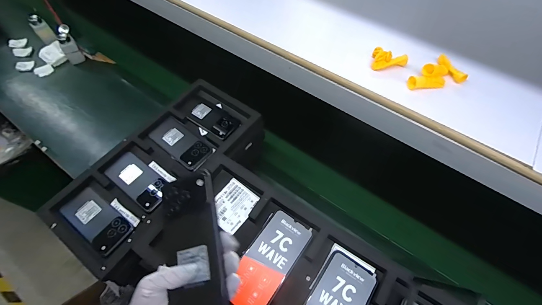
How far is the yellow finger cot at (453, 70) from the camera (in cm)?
45.4
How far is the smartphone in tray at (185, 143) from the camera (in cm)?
67.1
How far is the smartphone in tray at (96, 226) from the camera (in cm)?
56.9
